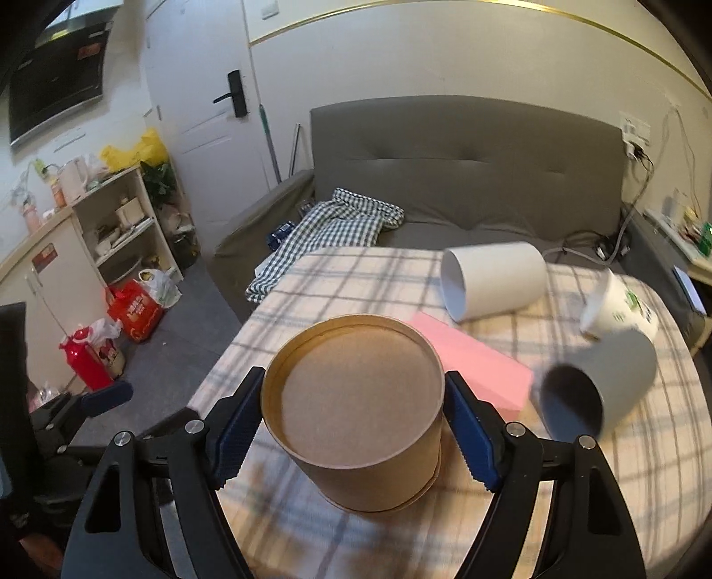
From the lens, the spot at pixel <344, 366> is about 11.5 cm away.
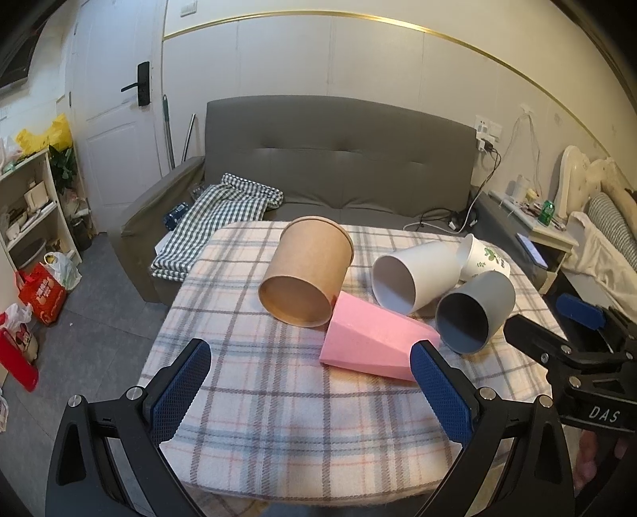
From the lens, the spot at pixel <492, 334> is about 19.2 cm away.
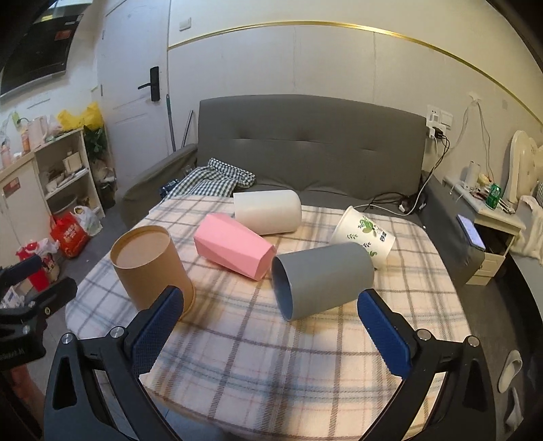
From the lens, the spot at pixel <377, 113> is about 73.4 cm away.
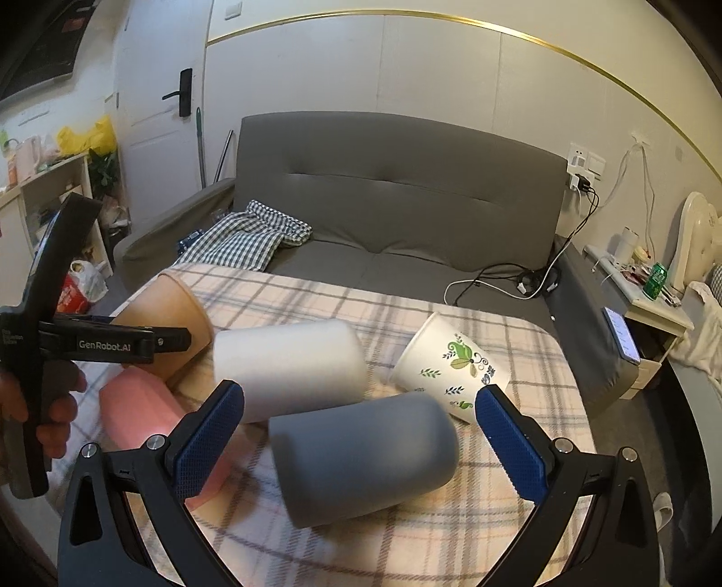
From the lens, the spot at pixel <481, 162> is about 69.9 cm away.
